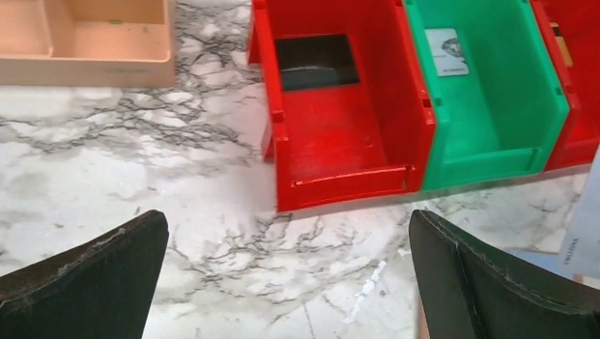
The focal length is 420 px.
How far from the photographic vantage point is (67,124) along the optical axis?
333 millimetres

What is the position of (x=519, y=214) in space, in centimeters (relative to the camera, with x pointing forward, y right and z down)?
(38.4, 20.5, 4.2)

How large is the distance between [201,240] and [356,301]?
132 mm

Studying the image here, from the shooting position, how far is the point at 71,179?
1.057 ft

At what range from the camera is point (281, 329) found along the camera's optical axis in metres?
0.32

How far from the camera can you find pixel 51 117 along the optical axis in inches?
13.08

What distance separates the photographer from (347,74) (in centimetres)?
39.0

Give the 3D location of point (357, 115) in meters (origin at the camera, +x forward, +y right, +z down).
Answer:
(0.381, 0.053, -0.049)

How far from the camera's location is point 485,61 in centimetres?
40.4

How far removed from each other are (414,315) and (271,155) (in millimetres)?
175

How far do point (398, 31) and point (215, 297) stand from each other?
249 mm

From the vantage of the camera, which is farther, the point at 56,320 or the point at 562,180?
the point at 562,180

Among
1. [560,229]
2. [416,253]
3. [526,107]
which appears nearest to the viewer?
[416,253]

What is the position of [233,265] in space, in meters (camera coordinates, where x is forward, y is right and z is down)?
(0.326, -0.051, 0.074)

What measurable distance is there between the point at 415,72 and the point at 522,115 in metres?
0.12

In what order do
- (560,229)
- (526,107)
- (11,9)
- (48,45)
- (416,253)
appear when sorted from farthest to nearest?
(560,229)
(526,107)
(11,9)
(48,45)
(416,253)

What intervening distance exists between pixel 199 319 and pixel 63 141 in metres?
0.17

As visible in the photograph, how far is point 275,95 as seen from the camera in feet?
0.94

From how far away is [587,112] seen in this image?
1.403ft

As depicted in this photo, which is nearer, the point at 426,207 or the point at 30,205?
the point at 30,205

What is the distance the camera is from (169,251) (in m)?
0.32

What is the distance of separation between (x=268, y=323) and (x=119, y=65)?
22.6 centimetres

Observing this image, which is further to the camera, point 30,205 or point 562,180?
point 562,180
